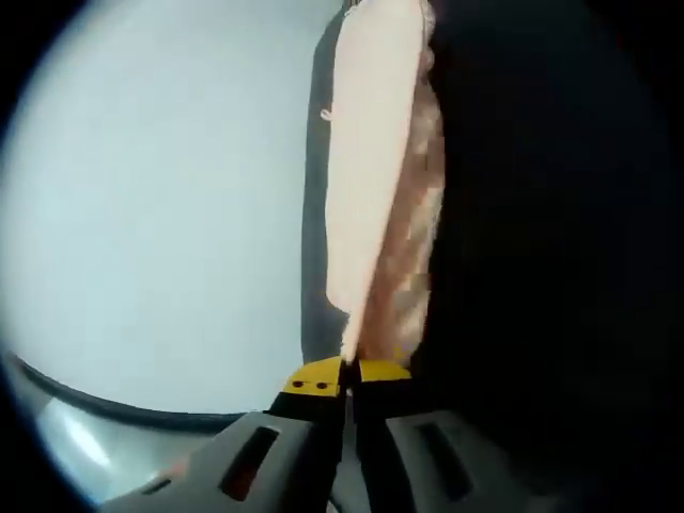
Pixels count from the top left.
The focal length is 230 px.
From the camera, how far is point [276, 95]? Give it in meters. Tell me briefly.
The depth is 0.503 m.
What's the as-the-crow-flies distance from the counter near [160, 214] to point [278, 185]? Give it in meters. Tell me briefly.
Just about 0.317 m.
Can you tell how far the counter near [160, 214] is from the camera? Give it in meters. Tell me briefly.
The depth is 0.399 m.
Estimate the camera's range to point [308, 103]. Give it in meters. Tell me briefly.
0.550 m or so.
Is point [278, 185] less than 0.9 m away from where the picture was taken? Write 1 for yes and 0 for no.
1
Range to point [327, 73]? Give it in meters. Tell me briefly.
0.455 m, roughly.
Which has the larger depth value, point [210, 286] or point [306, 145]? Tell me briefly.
I'd go with point [306, 145].
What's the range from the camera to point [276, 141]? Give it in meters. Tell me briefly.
Depth: 0.524 m.
